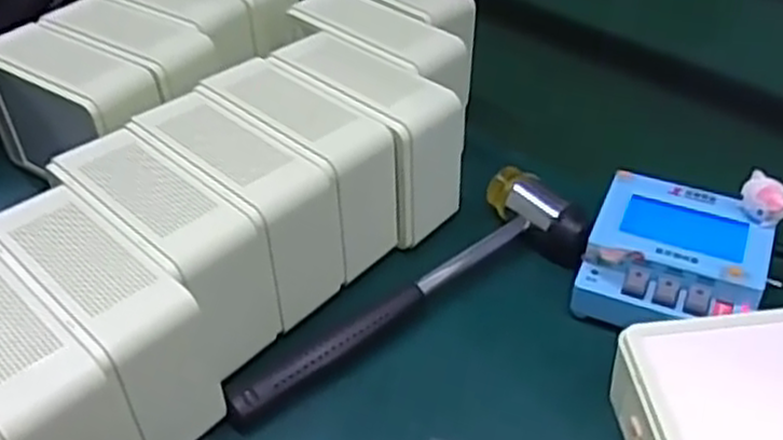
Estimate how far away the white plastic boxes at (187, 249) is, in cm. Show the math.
Edges: (110, 133), (273, 340)
Physical size ≈ 15.5 cm
Apparent size = √((273 − 110)² + (340 − 133)²) = 263 px
Focal length ≈ 810 px
Distance from the camera = focal length × physical size / apparent size = 810 × 15.5 / 263 = 47.7 cm
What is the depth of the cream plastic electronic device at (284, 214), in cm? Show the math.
Edges: (187, 93), (333, 295)
Physical size ≈ 15.7 cm
Apparent size = √((333 − 187)² + (295 − 93)²) = 249 px
Distance from the camera = focal length × physical size / apparent size = 810 × 15.7 / 249 = 51.1 cm
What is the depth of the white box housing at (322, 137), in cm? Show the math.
Edges: (253, 58), (393, 247)
Physical size ≈ 15.7 cm
Apparent size = √((393 − 253)² + (247 − 58)²) = 235 px
Distance from the camera = focal length × physical size / apparent size = 810 × 15.7 / 235 = 54.1 cm
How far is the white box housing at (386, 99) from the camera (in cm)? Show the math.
Edges: (321, 31), (452, 215)
Physical size ≈ 15.6 cm
Apparent size = √((452 − 321)² + (215 − 31)²) = 226 px
Distance from the camera = focal length × physical size / apparent size = 810 × 15.6 / 226 = 55.9 cm
